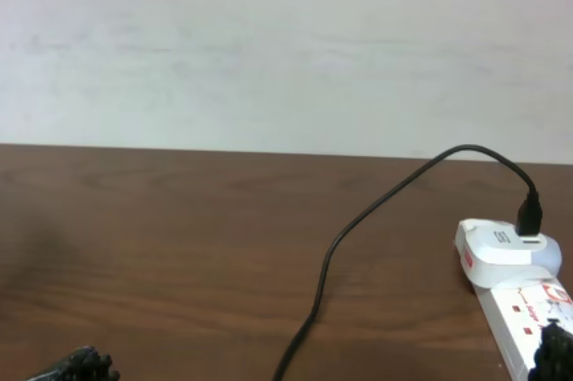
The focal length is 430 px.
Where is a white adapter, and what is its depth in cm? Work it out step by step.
Position in the image: (510, 262)
Opposite edges: (491, 327), (568, 293)
Size in pixels = √((568 − 491)² + (327 − 293)²) = 84 px
Real size ≈ 6.7 cm
Distance from the camera = focal length × real size ÷ size in pixels = 430 × 6.7 ÷ 84 = 34.3 cm
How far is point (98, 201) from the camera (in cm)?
49.7
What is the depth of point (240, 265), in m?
0.398
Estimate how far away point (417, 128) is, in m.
0.599
